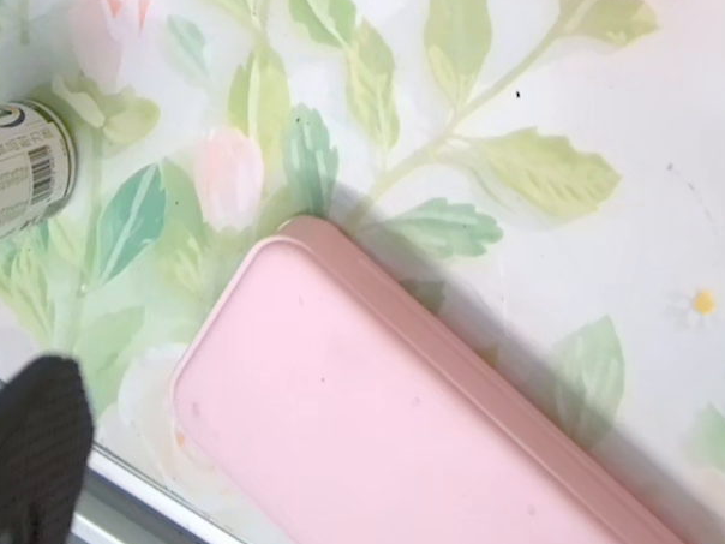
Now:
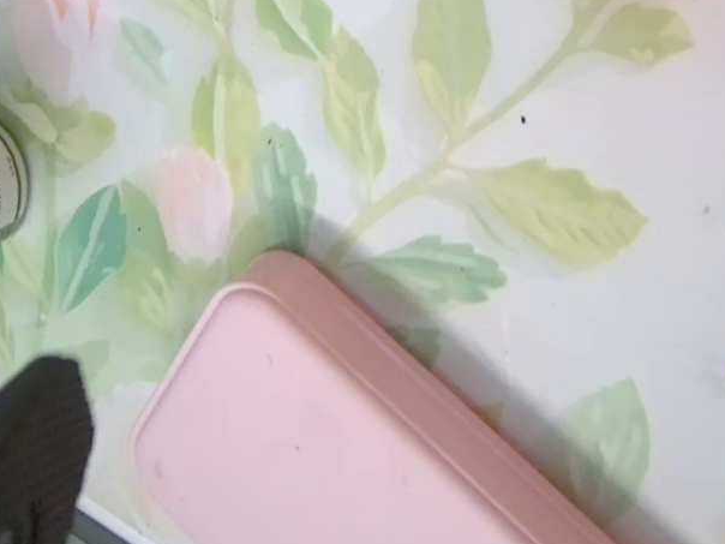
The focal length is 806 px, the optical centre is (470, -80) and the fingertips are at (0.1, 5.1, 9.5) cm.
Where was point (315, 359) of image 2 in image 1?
[341, 298]
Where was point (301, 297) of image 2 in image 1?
[327, 249]
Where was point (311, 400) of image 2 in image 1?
[338, 337]
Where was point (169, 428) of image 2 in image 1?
[208, 369]
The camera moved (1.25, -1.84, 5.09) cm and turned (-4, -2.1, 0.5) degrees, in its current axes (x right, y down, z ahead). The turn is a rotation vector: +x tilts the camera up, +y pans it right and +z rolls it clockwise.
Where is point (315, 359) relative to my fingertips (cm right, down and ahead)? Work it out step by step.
Match in image 1: (341, 298)
Lens distortion: small
Corrected for the turn = (341, 298) rotated by (4, 2.1, -0.5) degrees = (377, 231)
Shift in y = 231 - 359 = -128 px
Pixels from centre = 231 - (-80) = 311 px
Depth = (focal length × move down - pixels from centre × move ahead) / shift = (806 × (-1.84) - 311 × 5.09) / (-128) = (-1483.04 - 1582.99) / (-128) = -3066.03 / (-128) = 24.0 cm
Right of the camera ≈ -4.6 cm
Down from the camera ≈ 12.2 cm
From the fingertips = (right, down, depth) - fingertips = (-4.6, 12.2, 24.0) - (0.1, 5.1, 9.5) = (-4.7, 7.1, 14.5) cm
Between the fingers? no
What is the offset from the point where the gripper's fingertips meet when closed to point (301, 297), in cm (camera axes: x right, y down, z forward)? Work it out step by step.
Match in image 1: (327, 249)
Lens distortion: small
Corrected for the turn = (327, 249) rotated by (4, 2.1, -0.5) degrees = (363, 184)
Shift in y = 184 - 297 = -113 px
Pixels from centre = 184 - (-80) = 264 px
Depth = (focal length × move down - pixels from centre × move ahead) / shift = (806 × (-1.84) - 264 × 5.09) / (-113) = (-1483.04 - 1343.76) / (-113) = -2826.8 / (-113) = 25.0 cm
Right of the camera ≈ -5.2 cm
Down from the camera ≈ 10.9 cm
From the fingertips = (right, down, depth) - fingertips = (-5.2, 10.9, 25.0) - (0.1, 5.1, 9.5) = (-5.3, 5.8, 15.5) cm
Between the fingers? no
